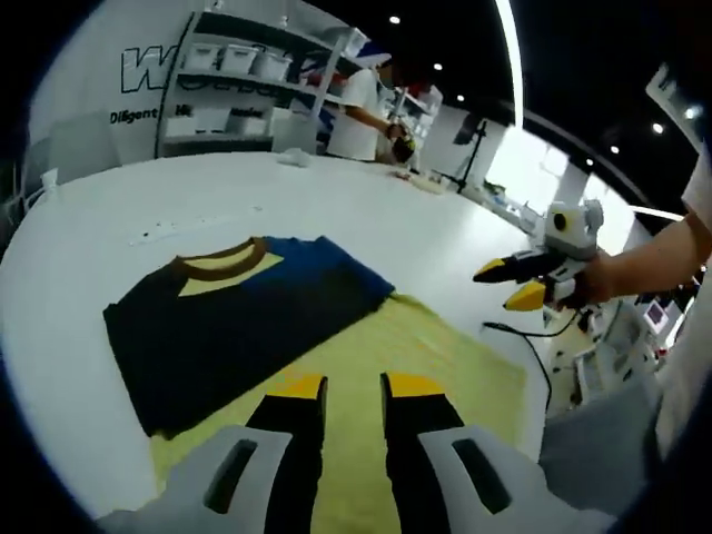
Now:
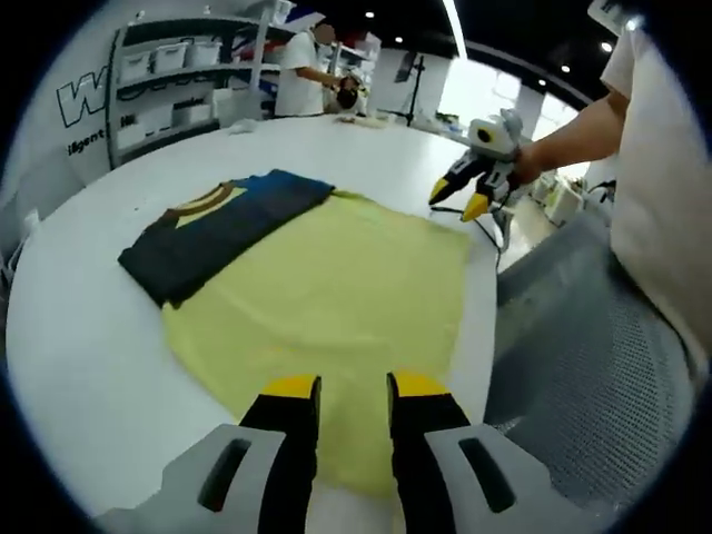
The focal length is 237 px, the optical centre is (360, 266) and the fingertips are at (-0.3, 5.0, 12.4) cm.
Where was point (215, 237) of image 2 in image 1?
[227, 337]
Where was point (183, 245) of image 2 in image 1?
[182, 335]
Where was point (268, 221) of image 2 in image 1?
[303, 331]
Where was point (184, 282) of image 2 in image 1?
[180, 406]
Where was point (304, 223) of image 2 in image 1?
[350, 339]
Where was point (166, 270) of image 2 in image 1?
[156, 375]
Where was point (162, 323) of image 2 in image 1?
[150, 457]
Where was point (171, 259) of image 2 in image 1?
[164, 356]
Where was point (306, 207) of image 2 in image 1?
[355, 315]
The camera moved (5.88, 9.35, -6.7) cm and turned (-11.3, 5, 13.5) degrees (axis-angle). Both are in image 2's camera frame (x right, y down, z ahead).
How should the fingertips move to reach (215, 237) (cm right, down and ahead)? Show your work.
In image 1: (227, 337)
Lens distortion: too large to triangulate
Depth by eye ≈ 25.4 cm
Right of the camera ≈ -18.1 cm
Down from the camera ≈ -3.7 cm
From the fingertips = (right, down, depth) - fingertips = (-18.1, -3.7, 25.4) - (-0.3, 5.0, 12.4) = (-17.8, -8.7, 13.0) cm
If I closed now, would that point be between the fingertips? no
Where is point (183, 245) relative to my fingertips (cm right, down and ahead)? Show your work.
In image 1: (182, 335)
Lens distortion: too large to triangulate
Depth by eye ≈ 23.2 cm
Right of the camera ≈ -22.0 cm
Down from the camera ≈ -2.7 cm
From the fingertips = (right, down, depth) - fingertips = (-22.0, -2.7, 23.2) - (-0.3, 5.0, 12.4) = (-21.7, -7.7, 10.8) cm
If I closed now, would that point be between the fingertips? no
